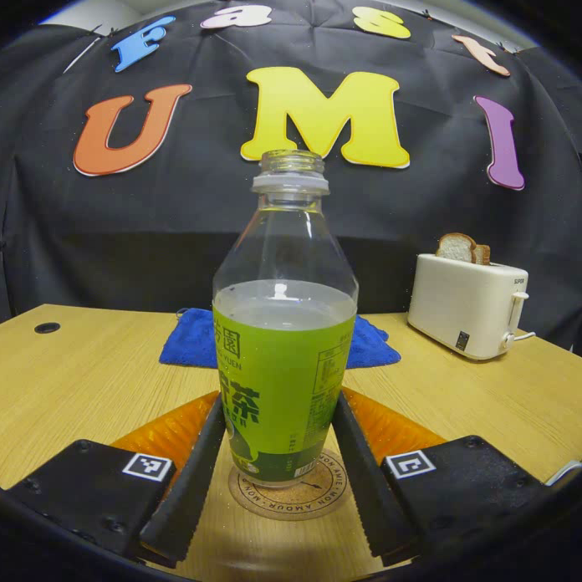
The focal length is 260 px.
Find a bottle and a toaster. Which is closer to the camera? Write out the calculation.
Bottle: pixel (285, 283), depth ≈ 9.1 cm
Toaster: pixel (467, 298), depth ≈ 30.6 cm
Depths: 9.1 < 30.6
Closer to the camera: bottle
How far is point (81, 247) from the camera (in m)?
0.454
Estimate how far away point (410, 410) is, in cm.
21.5
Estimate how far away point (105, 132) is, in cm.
41.6
